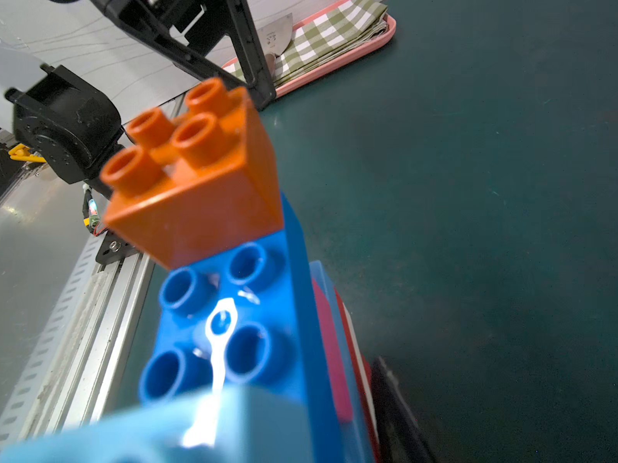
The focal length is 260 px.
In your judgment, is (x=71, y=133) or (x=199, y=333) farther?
(x=71, y=133)

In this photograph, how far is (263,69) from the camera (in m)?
0.136

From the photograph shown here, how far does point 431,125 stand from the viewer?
0.267m

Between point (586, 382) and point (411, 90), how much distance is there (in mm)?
280

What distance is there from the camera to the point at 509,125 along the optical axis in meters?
0.237

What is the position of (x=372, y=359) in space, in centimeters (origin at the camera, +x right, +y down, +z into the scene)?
(3.9, 7.5, 16.7)

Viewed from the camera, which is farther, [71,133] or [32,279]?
[32,279]

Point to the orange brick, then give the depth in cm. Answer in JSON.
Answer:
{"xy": [198, 172], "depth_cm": 5.8}

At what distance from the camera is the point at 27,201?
56.4 cm

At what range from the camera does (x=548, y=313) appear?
0.510 ft

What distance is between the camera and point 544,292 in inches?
6.36

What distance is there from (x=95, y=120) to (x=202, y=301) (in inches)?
11.79

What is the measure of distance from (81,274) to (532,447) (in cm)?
45.0

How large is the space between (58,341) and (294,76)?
0.433m

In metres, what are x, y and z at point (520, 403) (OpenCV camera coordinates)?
(0.104, 0.080, 0.138)

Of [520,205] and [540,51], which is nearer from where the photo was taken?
[520,205]

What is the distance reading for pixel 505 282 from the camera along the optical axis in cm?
17.0

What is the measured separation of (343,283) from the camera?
20.1 cm
